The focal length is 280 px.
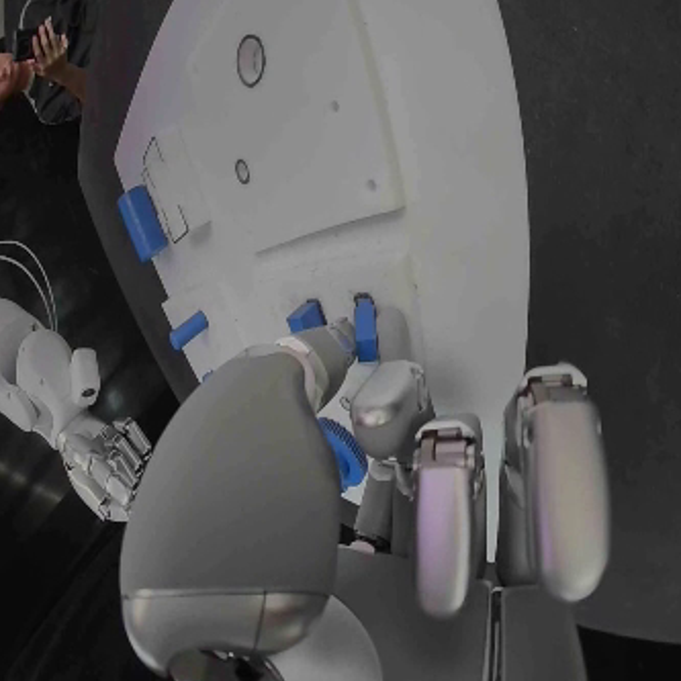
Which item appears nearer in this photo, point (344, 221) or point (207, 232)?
point (344, 221)

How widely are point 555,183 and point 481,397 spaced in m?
0.087

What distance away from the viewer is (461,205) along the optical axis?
0.099 m

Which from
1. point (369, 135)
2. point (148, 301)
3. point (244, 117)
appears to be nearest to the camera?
point (369, 135)

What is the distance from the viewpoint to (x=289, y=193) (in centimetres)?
13.6

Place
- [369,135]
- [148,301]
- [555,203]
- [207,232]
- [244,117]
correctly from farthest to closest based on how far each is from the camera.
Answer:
1. [148,301]
2. [207,232]
3. [244,117]
4. [369,135]
5. [555,203]

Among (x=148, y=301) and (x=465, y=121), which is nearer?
(x=465, y=121)

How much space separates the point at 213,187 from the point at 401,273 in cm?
13.8

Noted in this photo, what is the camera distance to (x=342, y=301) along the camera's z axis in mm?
147

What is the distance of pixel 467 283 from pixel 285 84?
4.24 inches

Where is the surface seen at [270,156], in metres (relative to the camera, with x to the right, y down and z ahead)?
(-0.035, -0.077, 0.132)

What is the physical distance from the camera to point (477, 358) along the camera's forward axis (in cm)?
12.2

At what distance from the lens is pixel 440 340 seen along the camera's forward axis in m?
0.131

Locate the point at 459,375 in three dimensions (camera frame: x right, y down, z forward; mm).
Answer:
(60, 13, 133)

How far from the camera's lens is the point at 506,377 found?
116 millimetres

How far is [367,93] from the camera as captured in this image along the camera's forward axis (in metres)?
0.094

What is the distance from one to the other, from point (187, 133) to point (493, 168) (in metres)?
0.189

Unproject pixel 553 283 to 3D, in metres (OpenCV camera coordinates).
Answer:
(0.080, -0.020, 0.088)

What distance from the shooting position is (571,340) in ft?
0.295

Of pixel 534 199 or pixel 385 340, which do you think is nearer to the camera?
pixel 534 199

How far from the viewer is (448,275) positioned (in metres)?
0.115

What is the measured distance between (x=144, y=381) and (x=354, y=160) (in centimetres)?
94.5

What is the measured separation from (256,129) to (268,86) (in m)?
0.020
